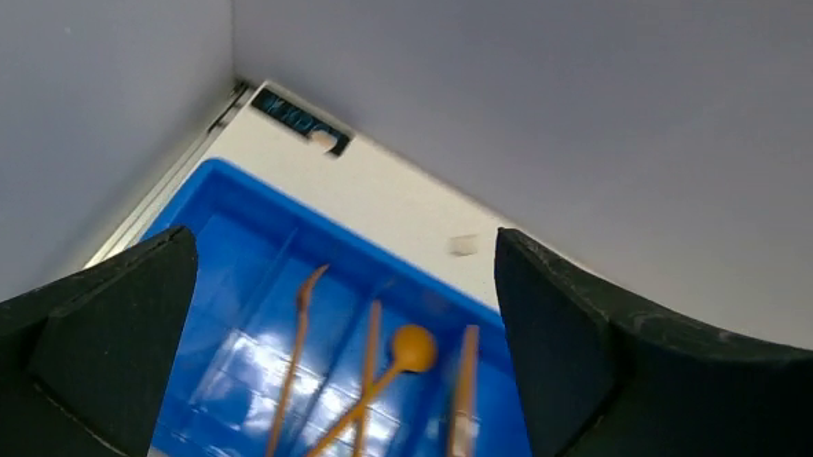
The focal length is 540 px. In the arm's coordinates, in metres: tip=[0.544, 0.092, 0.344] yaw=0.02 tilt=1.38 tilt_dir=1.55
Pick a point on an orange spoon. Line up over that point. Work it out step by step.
Orange spoon: pixel (304, 296)
Going straight down, the gripper lands at: (272, 388)
Gap right in the image ≈ 0.022 m
Gap up in the image ≈ 0.077 m
Image right, in the arm's axes = (cos(yaw), sin(yaw)) = (cos(0.02), sin(0.02)) = (1.000, 0.020)
Image up, in the arm's axes = (-sin(yaw), cos(yaw)) = (-0.020, 1.000)
Move = gap right * image right + gap up * image up = 0.022 * (1.000, 0.020) + 0.077 * (-0.020, 1.000) = (0.020, 0.077) m
Target = tip + move = (0.544, 0.092) + (0.020, 0.077) = (0.564, 0.169) m
Distance to move = sqrt(0.020^2 + 0.077^2) = 0.080 m
Lined up to begin with (within 0.02 m)? 0.080 >= 0.02, so no
